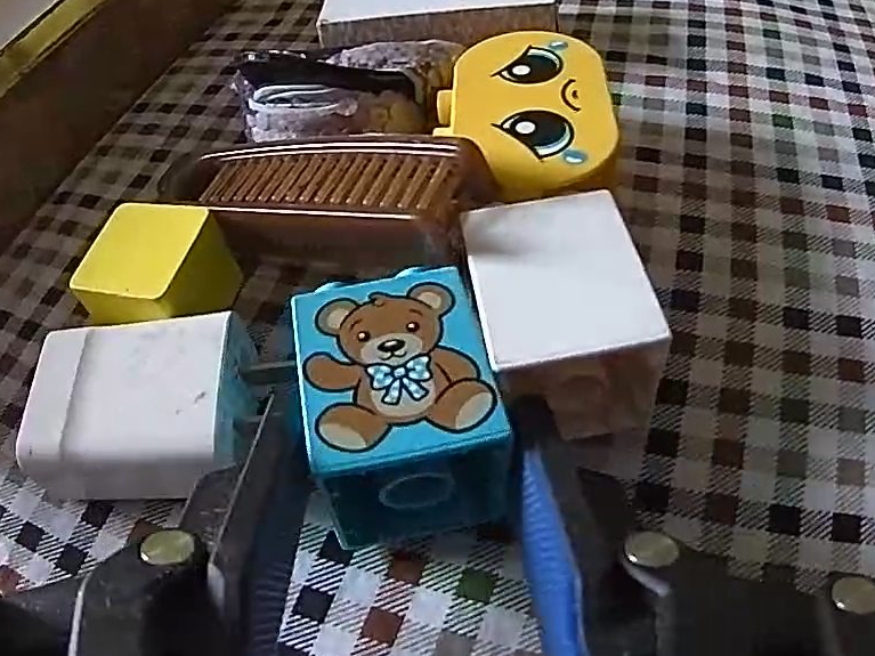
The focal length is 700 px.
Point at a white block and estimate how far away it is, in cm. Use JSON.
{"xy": [561, 288], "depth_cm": 12.0}
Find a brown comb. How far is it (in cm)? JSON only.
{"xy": [339, 196], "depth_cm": 14.5}
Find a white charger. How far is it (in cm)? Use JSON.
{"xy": [134, 402], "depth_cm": 13.0}
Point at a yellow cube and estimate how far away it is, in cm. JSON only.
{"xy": [156, 265], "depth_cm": 15.1}
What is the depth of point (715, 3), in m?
0.232
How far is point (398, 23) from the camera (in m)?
0.210
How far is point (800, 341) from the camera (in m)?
0.136
